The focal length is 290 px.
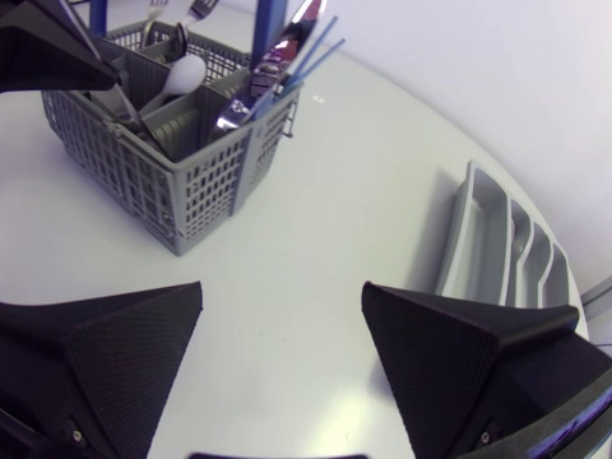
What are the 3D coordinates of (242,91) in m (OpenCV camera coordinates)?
(-0.037, -0.083, 0.157)

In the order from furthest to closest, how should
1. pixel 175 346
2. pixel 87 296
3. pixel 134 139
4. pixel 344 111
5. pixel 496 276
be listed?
pixel 344 111 → pixel 496 276 → pixel 87 296 → pixel 134 139 → pixel 175 346

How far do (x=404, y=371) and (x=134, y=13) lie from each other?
33.72 inches

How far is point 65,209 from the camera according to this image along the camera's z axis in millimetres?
213

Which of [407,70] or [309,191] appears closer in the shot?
[309,191]

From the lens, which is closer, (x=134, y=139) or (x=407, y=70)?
(x=134, y=139)

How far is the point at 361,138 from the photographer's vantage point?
16.43 inches

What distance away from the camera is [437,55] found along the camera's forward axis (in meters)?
0.51

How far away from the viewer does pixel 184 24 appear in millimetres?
228

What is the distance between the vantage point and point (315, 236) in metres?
0.29

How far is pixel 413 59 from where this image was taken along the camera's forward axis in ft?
1.80

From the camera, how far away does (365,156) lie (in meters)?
0.40

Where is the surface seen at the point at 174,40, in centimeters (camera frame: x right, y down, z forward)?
(-13.3, -19.4, 22.9)

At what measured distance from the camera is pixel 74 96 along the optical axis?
0.472ft

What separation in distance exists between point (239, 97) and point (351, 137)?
27.9 cm

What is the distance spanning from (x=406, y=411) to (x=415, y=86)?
2.274 ft

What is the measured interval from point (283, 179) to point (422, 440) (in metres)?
0.29

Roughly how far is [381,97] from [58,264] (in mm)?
588

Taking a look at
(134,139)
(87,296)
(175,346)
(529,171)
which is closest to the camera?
(175,346)

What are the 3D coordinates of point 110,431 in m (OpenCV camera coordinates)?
(-0.042, 0.047, 0.042)

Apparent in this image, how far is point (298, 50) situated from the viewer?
0.15 m

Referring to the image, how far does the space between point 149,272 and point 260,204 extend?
129 mm

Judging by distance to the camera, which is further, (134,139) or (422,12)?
(422,12)
